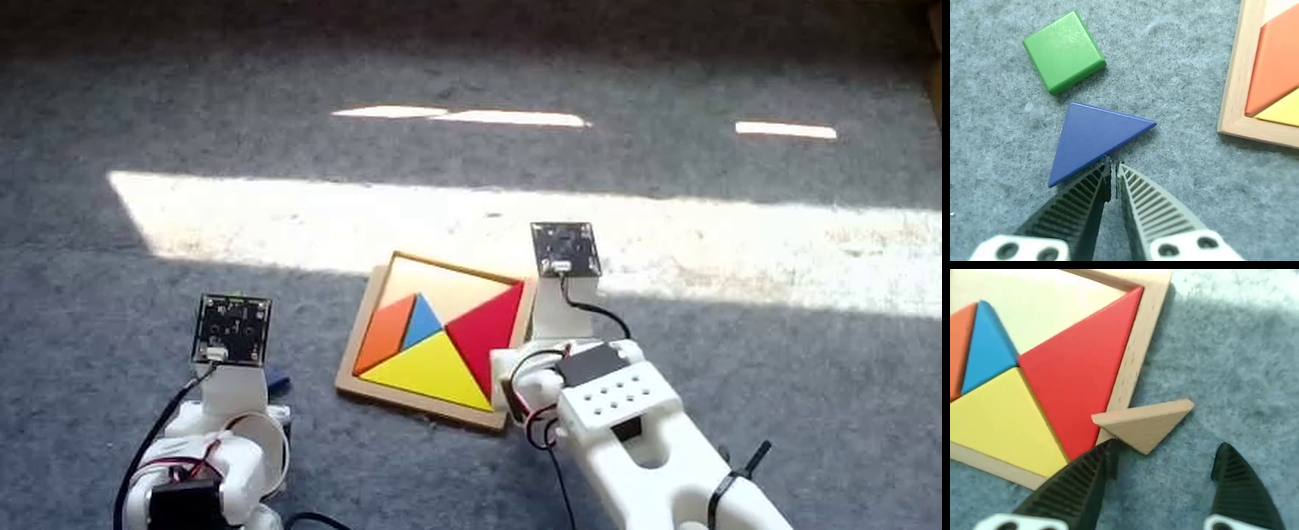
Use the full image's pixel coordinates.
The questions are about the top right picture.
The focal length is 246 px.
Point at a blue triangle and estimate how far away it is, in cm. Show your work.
Position in the image: (1095, 135)
Endpoints: (1071, 102), (1103, 155)
Size in pixels = √((1103 − 1071)² + (155 − 102)²) = 62 px
Actual size ≈ 3.3 cm
Depth = focal length × actual size ÷ size in pixels = 246 × 3.3 ÷ 62 = 13.1 cm
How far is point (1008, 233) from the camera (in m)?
0.13
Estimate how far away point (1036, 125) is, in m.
0.14
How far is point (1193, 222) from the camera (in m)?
0.08
